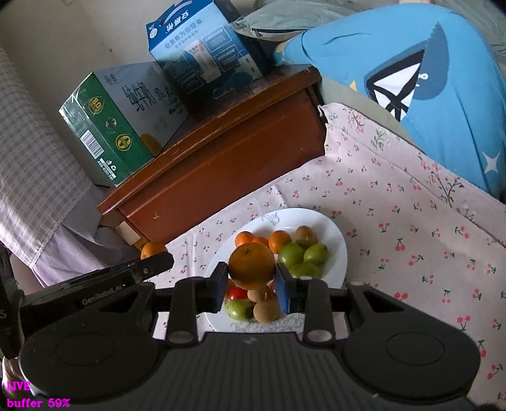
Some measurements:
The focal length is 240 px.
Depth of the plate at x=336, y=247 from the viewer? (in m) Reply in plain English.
About 0.262 m from the camera.

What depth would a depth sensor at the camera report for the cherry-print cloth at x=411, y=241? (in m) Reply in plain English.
The depth is 0.220 m.

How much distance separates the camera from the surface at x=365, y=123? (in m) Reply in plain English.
The camera is 0.265 m from the surface at x=365, y=123.

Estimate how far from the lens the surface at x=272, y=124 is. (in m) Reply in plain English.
0.384 m from the camera.

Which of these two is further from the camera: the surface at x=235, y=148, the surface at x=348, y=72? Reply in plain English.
Farther: the surface at x=235, y=148

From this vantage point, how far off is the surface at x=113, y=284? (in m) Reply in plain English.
It's roughly 0.131 m from the lens.

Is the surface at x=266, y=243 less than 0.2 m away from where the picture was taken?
no

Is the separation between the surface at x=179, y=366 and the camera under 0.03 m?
no

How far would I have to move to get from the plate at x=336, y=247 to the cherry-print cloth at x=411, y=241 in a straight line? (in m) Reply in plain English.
roughly 0.093 m

